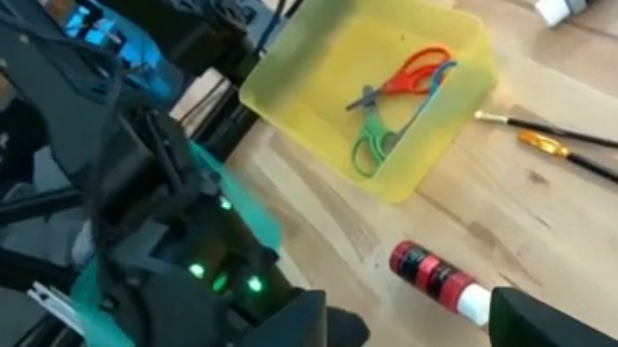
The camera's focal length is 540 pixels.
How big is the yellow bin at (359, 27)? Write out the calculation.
Actual size ≈ 19.7 cm
Edge pixels: (318, 155), (428, 3)
Size in pixels = √((428 − 318)² + (155 − 3)²) = 188 px
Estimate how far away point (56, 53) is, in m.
0.341
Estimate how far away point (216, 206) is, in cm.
35.8
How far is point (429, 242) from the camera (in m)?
0.494
